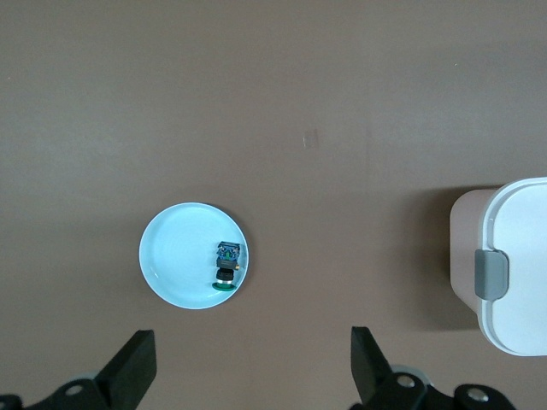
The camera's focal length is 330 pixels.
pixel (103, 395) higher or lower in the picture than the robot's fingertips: lower
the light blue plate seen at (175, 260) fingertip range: 443 mm
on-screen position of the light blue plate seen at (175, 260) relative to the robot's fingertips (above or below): above
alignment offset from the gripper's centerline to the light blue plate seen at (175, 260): left 165 mm / down 64 mm
